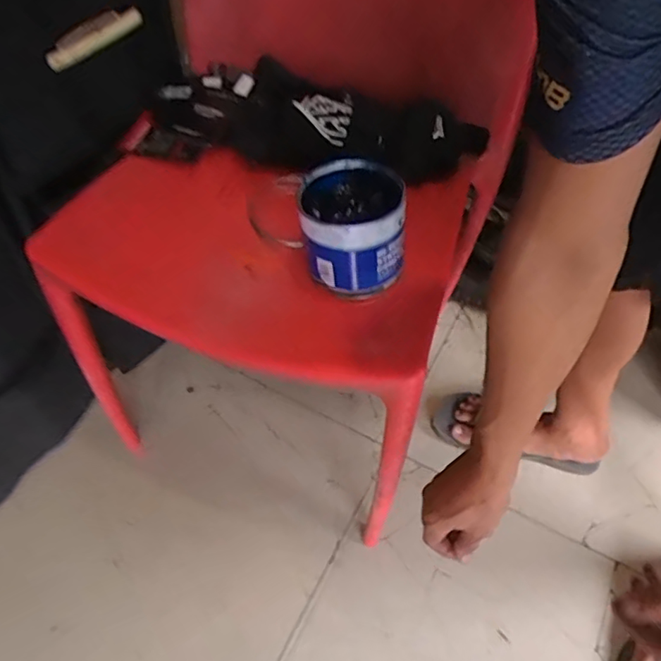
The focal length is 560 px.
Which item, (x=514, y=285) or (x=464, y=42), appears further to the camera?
(x=464, y=42)

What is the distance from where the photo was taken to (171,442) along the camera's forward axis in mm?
943

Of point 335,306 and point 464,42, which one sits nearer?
point 335,306

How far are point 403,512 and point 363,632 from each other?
176 mm

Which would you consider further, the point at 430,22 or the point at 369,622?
the point at 369,622

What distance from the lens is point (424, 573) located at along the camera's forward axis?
2.667 ft

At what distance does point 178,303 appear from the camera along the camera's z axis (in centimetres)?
55.0

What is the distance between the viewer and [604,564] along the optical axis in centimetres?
83.6

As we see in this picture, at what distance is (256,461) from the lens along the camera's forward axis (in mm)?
934

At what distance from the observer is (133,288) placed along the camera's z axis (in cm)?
54.3

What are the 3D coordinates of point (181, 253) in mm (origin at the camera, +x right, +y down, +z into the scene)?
(-158, -82, 591)

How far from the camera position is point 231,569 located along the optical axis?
32.77 inches

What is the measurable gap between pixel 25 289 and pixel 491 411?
59.0 centimetres

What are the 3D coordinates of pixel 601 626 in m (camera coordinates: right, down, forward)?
(0.380, 0.414, 0.781)

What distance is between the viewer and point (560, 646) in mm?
761

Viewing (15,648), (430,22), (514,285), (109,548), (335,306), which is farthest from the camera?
(109,548)

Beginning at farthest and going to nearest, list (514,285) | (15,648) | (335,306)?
(15,648) → (335,306) → (514,285)

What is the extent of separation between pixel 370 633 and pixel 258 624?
0.155 meters

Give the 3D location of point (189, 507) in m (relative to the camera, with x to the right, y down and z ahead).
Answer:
(-0.225, 0.283, 0.895)

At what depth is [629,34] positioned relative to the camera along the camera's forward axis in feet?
0.839

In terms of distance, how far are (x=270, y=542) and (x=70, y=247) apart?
535 mm

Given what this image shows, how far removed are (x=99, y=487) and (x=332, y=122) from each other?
664 millimetres

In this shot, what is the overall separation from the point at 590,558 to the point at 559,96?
0.770 m
